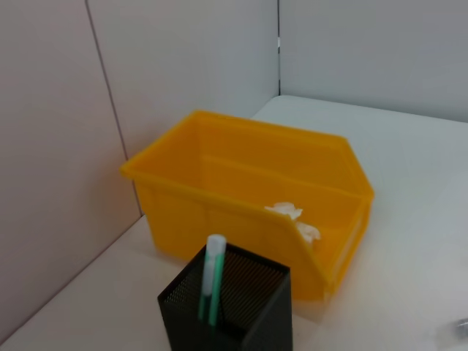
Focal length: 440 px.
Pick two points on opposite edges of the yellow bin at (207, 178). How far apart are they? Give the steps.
Actual size ≈ 24.3 cm
Edge pixels: (138, 154), (362, 233)
Apparent size = √((362 − 138)² + (233 − 154)²) = 238 px
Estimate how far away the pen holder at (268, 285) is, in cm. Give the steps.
Actual size ≈ 9.7 cm
Edge pixels: (158, 297), (290, 297)
Apparent size = 290 − 158 = 132 px
Depth = focal length × actual size / apparent size = 440 × 9.7 / 132 = 32.3 cm
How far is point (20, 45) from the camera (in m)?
0.370
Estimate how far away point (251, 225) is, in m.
0.387
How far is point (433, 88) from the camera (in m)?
0.691
